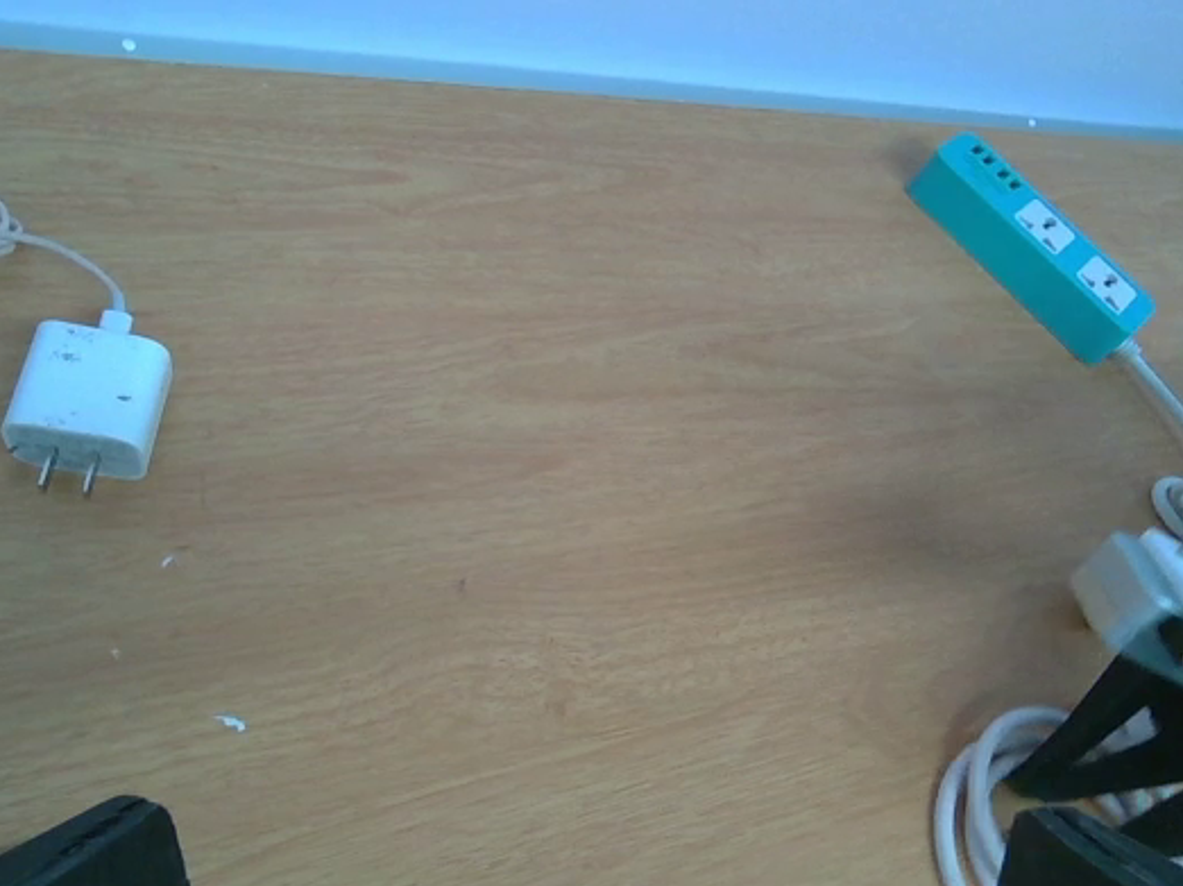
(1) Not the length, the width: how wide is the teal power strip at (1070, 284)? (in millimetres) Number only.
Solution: 55
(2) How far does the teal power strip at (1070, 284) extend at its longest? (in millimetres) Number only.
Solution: 156
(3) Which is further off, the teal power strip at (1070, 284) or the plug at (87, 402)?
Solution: teal power strip
